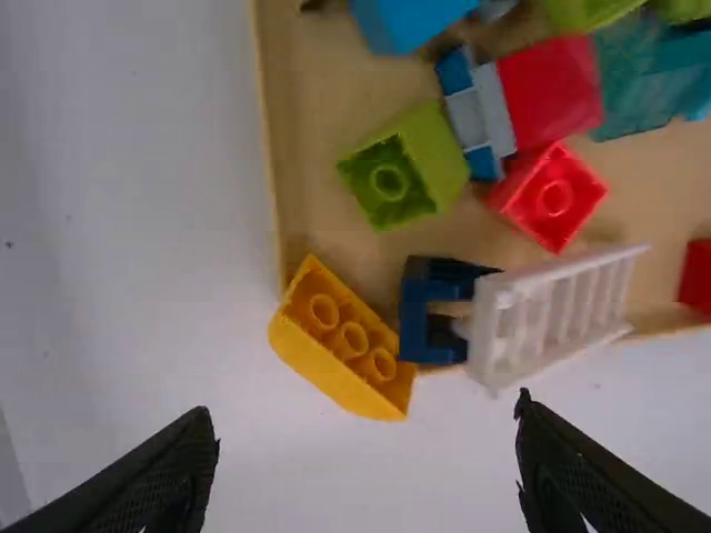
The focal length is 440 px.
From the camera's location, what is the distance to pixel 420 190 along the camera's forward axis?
147 millimetres

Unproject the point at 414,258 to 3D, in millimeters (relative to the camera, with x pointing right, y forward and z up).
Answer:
(20, 175, 5)

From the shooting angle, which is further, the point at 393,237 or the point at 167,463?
the point at 393,237

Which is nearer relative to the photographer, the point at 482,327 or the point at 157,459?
the point at 157,459

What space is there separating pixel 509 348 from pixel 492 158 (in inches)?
2.68

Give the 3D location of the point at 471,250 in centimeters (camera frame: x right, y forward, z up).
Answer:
(4.5, 18.4, 0.9)

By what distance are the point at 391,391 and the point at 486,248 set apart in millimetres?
73

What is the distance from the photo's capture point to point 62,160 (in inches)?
5.77

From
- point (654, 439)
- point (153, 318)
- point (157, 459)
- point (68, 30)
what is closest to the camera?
point (157, 459)

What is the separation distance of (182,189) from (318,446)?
0.421ft

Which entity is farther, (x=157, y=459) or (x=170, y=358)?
(x=170, y=358)

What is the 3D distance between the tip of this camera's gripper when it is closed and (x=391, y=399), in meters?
0.065

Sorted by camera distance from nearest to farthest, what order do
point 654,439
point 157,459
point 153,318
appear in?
1. point 157,459
2. point 153,318
3. point 654,439

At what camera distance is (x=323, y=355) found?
145 mm

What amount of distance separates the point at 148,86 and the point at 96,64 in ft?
0.053

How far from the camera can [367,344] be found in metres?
0.158

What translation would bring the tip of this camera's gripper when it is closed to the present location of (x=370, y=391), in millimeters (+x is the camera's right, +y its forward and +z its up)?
(1, 59, -8)

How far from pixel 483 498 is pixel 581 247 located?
0.469 feet

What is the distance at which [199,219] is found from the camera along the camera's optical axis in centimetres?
16.1

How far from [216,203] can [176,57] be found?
0.165 feet

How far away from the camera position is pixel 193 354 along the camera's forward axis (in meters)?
0.176

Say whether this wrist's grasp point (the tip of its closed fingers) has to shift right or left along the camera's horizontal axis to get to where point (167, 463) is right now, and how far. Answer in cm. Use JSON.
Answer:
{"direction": "left", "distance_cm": 3.3}

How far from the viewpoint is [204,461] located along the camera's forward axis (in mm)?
88

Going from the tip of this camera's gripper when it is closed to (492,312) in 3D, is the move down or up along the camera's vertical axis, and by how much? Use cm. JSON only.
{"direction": "up", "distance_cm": 2.1}

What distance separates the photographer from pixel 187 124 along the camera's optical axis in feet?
0.496

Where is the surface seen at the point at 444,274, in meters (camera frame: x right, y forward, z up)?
(0.028, 0.155, -0.001)

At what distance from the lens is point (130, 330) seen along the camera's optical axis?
0.168 meters
